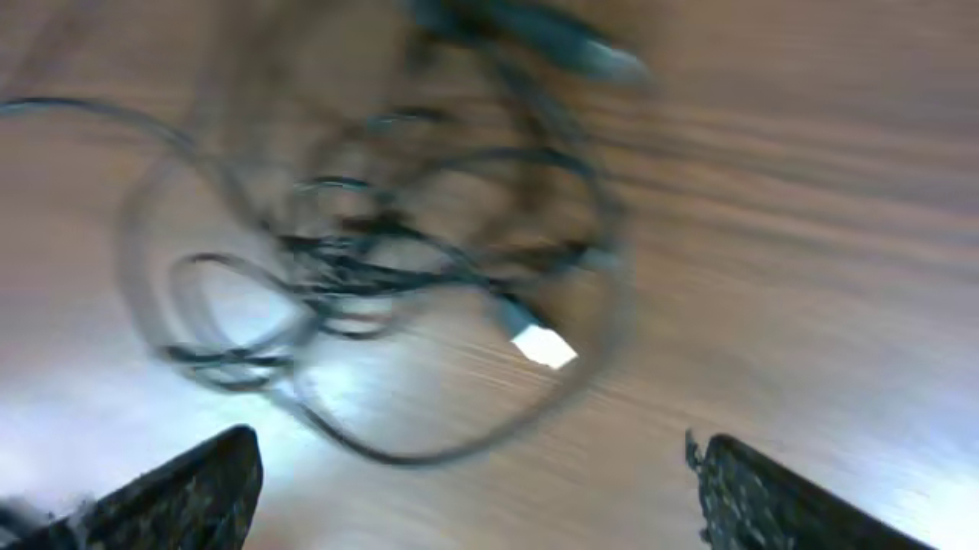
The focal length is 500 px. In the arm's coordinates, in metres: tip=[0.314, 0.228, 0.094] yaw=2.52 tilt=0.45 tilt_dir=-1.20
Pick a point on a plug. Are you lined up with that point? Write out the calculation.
Plug: pixel (545, 349)
Going straight down, the gripper lands at: (589, 317)
Gap right in the image ≈ -0.018 m
Gap up in the image ≈ -0.015 m
Image right, in the arm's axes = (cos(yaw), sin(yaw)) = (cos(2.52), sin(2.52)) = (-0.813, 0.582)
Image up, in the arm's axes = (-sin(yaw), cos(yaw)) = (-0.582, -0.813)
Move = gap right · image right + gap up · image up = -0.018 · (-0.813, 0.582) + (-0.015) · (-0.582, -0.813) = (0.023, 0.002) m
Goal = tip + move = (0.314, 0.228) + (0.023, 0.002) = (0.337, 0.230) m
Length of the move = √(0.023² + 0.002²) = 0.023 m
Lined up (within 0.02 m)? 0.023 ≥ 0.02, so no
